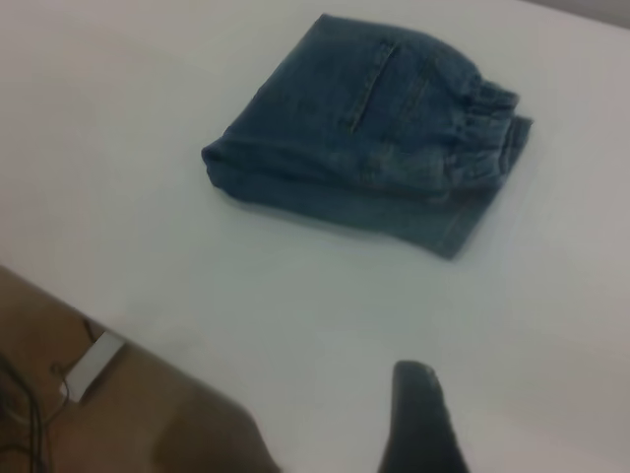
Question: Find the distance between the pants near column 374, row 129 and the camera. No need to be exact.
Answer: 574 millimetres

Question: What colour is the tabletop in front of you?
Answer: The tabletop is white.

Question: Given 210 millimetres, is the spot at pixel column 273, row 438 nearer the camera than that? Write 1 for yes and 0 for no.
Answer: 0

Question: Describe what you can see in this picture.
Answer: A folded blue denim garment lies on a white table, with dark gripper parts at the bottom edge and a brown floor with cables and a white power strip-like object at the lower left.

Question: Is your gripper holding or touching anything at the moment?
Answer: No, the gripper isn't visibly holding or touching anything.

